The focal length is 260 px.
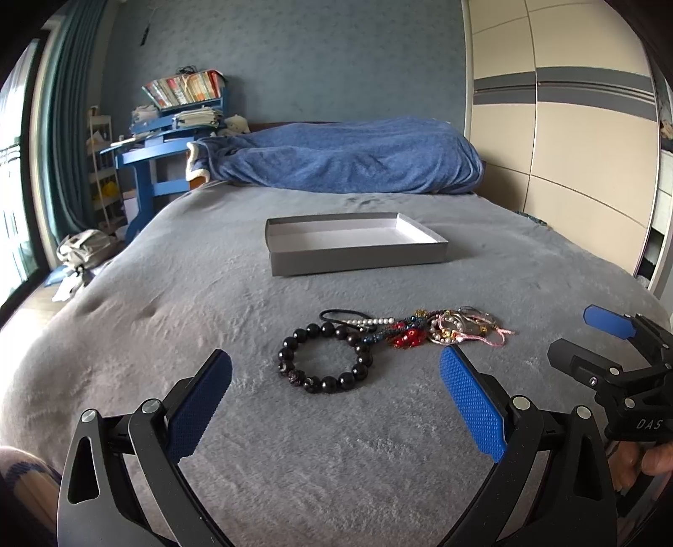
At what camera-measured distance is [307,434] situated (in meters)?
0.156

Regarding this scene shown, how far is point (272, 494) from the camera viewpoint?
112 mm

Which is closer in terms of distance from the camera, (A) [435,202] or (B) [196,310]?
(B) [196,310]

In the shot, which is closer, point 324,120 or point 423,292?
point 423,292

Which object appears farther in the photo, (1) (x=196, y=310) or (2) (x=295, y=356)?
(1) (x=196, y=310)

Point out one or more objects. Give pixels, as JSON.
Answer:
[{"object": "pale sleeve", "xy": [25, 475]}]

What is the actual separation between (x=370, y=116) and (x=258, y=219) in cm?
158.6

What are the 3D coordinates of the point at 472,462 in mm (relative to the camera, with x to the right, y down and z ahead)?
(94, 126, 126)

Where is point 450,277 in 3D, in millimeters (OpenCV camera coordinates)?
(175, -2, 374)

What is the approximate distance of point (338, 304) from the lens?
0.306 metres

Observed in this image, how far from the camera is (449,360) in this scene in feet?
0.336

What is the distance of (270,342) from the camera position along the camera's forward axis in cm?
24.4

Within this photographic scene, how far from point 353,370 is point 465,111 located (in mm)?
2392

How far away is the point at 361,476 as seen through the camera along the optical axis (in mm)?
126

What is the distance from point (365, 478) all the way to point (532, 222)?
3.227 ft

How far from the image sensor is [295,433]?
0.513 ft

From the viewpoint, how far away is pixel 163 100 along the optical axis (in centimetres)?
116.5

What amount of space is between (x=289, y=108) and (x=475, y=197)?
55.43 inches
